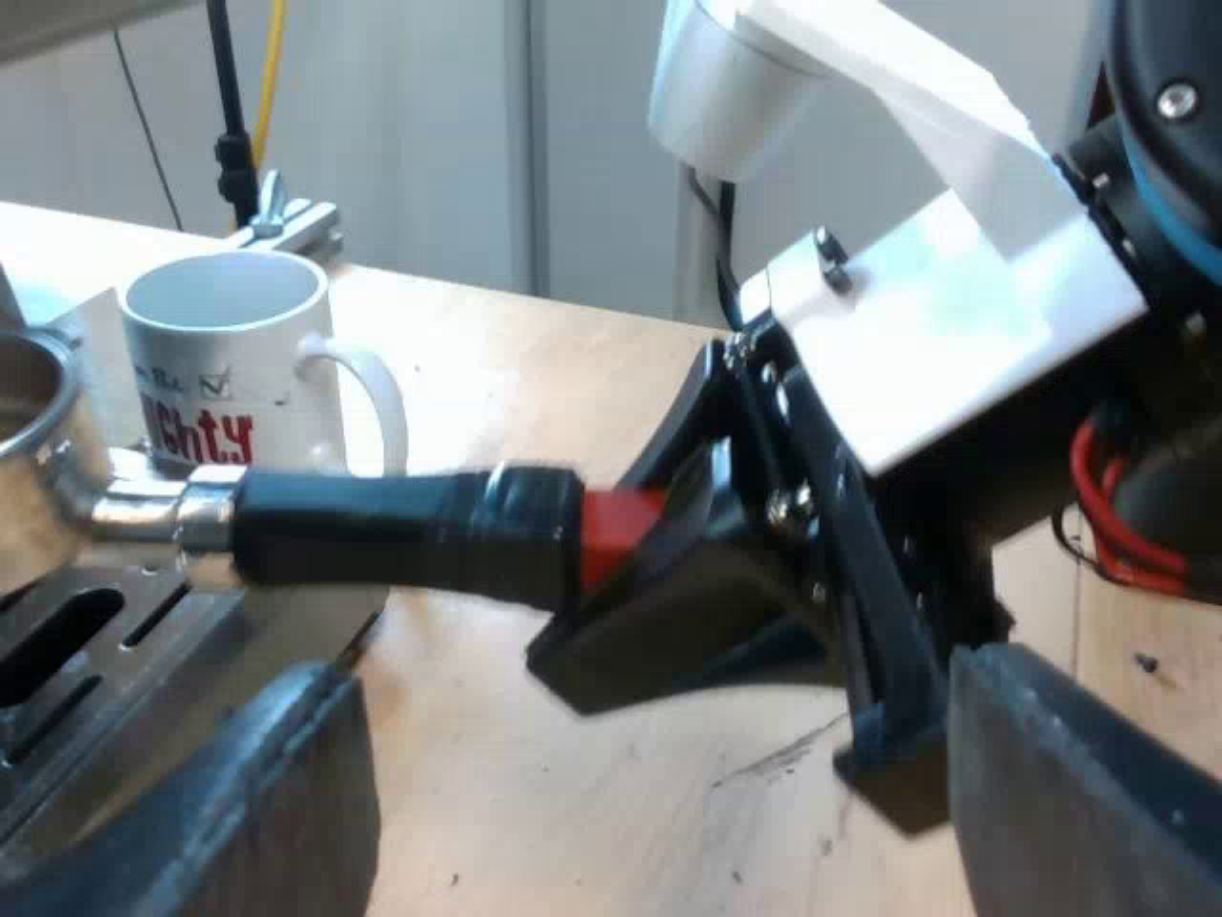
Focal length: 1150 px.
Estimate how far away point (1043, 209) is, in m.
0.17
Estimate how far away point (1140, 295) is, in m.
0.17
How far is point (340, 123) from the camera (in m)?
1.26
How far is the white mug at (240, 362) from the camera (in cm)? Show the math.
True size ≈ 9.7 cm
Opposite edges: (132, 362), (380, 362)
Size in the image = 380 − 132 = 248 px
Depth = focal length × true size ÷ size in the image = 1150 × 9.7 ÷ 248 = 45.0 cm
